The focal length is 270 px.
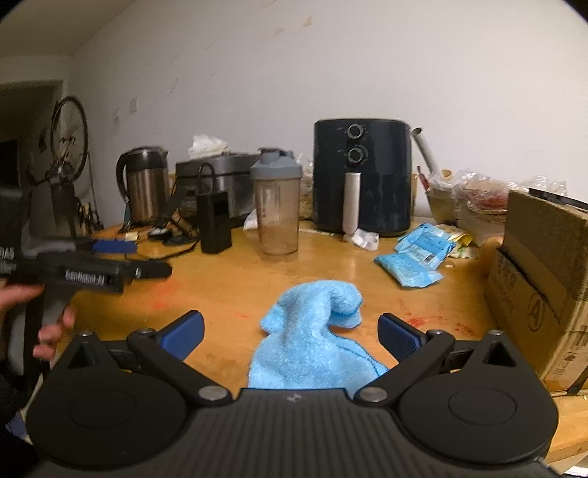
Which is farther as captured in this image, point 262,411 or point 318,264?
point 318,264

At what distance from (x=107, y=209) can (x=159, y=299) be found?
1.886 meters

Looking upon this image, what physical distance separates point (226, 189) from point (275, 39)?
0.823 meters

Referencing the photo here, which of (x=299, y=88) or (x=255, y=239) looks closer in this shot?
(x=255, y=239)

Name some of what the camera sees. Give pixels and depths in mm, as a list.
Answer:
- crumpled blue cloth [312, 335]: 195 mm
- shaker bottle [278, 217]: 474 mm

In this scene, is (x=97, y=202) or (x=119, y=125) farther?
(x=97, y=202)

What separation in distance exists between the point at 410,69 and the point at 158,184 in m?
1.000

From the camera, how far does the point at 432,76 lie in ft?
2.537

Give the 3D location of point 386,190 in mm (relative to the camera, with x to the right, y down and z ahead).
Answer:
(220, -133, 596)

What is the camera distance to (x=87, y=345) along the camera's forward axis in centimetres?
6.8

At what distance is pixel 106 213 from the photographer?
1.766m

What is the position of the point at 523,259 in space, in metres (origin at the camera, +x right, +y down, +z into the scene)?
(0.265, 0.012, 0.228)

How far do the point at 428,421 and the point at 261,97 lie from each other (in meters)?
1.246

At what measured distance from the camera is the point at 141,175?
0.767 meters

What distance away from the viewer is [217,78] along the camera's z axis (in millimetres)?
1111

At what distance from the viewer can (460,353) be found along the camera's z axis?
7.8 cm

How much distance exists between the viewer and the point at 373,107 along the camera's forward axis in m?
0.908

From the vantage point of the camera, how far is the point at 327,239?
0.634 m
